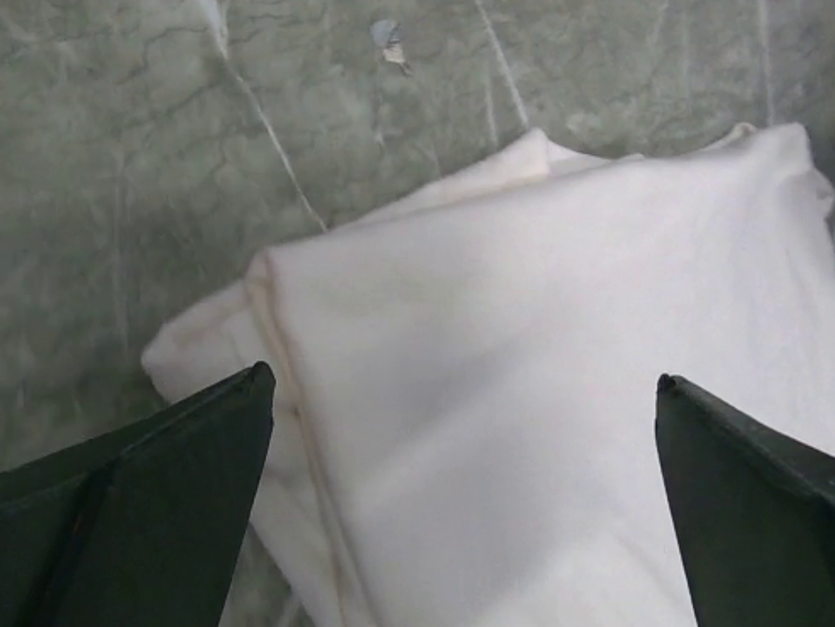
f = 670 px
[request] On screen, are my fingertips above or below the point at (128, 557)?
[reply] above
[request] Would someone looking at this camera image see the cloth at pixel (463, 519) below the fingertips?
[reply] yes
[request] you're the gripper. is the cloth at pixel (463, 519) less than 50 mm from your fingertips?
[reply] no
